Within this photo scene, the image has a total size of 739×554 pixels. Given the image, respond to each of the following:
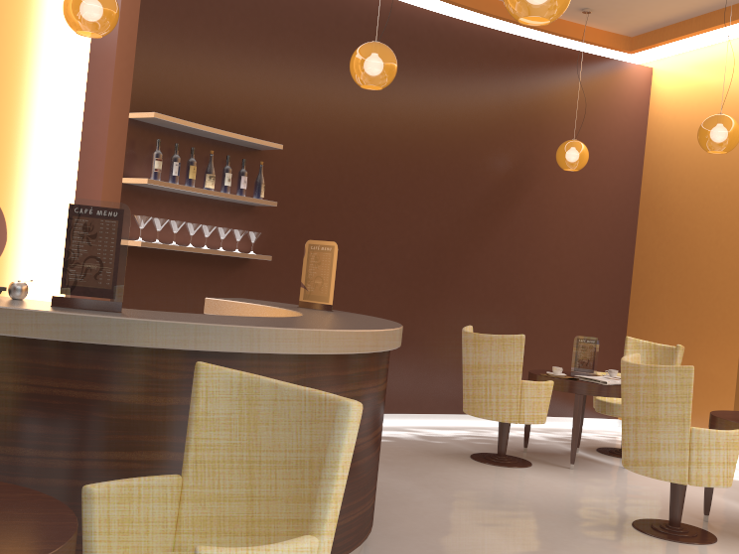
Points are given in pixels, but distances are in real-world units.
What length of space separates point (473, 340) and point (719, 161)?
132 inches

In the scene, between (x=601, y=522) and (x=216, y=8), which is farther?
(x=216, y=8)

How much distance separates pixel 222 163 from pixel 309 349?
3544 millimetres

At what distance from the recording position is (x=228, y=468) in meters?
2.65

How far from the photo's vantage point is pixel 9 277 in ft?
20.1

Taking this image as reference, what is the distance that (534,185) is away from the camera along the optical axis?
8.73 m

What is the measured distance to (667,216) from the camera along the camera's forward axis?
349 inches

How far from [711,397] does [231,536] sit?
21.5 ft

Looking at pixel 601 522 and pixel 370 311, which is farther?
pixel 370 311

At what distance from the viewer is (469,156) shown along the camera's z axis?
27.4ft

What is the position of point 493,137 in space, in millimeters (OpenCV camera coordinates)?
(1186, -1340, 8477)

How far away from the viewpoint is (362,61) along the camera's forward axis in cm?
535

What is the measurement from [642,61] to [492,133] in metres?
2.11

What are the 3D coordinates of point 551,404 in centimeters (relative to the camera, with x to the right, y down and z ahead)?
(184, 129, 893)

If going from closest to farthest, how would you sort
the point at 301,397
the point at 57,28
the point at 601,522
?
the point at 301,397 < the point at 601,522 < the point at 57,28

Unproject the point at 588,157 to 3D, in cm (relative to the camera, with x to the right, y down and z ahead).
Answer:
(202, -111, 817)

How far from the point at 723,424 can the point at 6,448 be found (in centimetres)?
418

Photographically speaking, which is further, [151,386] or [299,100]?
[299,100]

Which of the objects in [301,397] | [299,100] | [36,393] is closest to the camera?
[301,397]

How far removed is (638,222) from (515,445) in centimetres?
302

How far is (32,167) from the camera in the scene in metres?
6.22

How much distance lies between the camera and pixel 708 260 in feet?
27.3

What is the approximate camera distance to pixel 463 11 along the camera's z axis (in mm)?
8223
